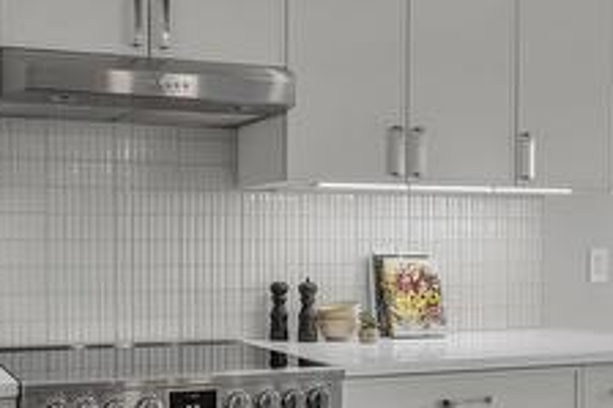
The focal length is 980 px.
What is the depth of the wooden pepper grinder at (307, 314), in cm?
293.0
